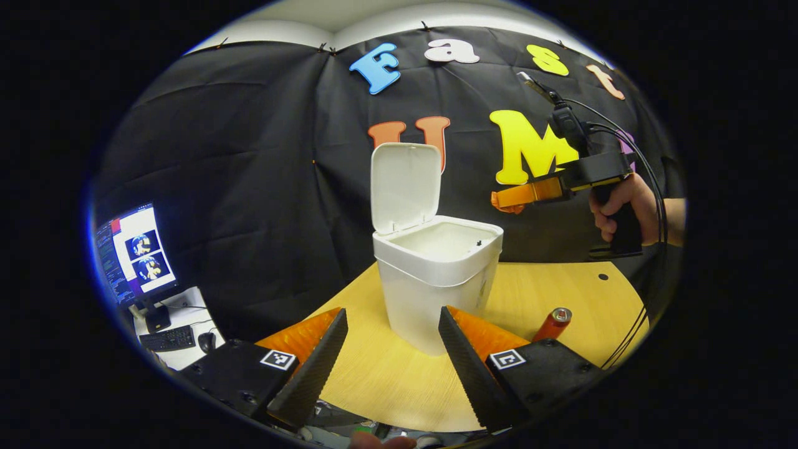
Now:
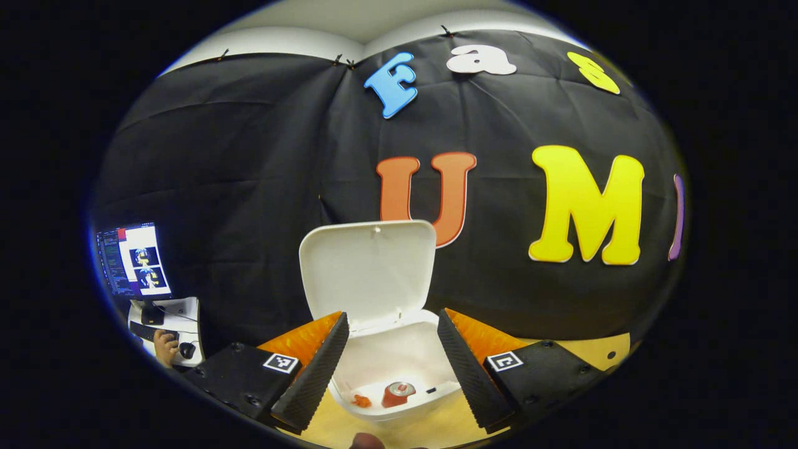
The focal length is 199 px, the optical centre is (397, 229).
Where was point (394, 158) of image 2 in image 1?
[383, 123]
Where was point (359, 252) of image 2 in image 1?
[403, 163]
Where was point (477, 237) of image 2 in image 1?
[456, 175]
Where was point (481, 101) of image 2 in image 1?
[451, 81]
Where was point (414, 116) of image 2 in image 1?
[396, 92]
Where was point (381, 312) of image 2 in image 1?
[414, 214]
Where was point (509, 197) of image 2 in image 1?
[476, 145]
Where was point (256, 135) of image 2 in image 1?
[253, 110]
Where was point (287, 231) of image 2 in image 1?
[287, 194]
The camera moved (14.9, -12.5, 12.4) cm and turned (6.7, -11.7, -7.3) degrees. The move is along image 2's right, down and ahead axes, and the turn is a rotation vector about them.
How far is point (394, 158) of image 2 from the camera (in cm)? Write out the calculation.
Match in image 1: (383, 123)
Lens distortion: too large to triangulate
Depth by eye ≈ 59.5 cm
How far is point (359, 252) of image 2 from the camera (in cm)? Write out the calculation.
Match in image 1: (403, 163)
Lens distortion: too large to triangulate
Depth by eye ≈ 24.0 cm
